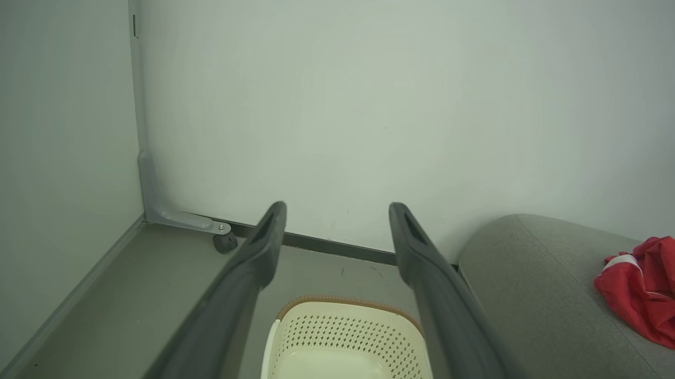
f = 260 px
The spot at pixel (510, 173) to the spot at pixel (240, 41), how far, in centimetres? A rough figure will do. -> 71 cm.
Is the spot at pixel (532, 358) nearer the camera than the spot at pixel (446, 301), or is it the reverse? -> The spot at pixel (446, 301).
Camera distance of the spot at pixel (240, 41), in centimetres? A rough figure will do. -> 49 cm.
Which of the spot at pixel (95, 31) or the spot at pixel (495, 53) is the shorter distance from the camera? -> The spot at pixel (95, 31).
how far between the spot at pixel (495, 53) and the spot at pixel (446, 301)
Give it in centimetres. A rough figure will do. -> 62 cm.
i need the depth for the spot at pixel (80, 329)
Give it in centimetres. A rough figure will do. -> 46 cm.
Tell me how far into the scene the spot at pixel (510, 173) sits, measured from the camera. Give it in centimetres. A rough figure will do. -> 67 cm.
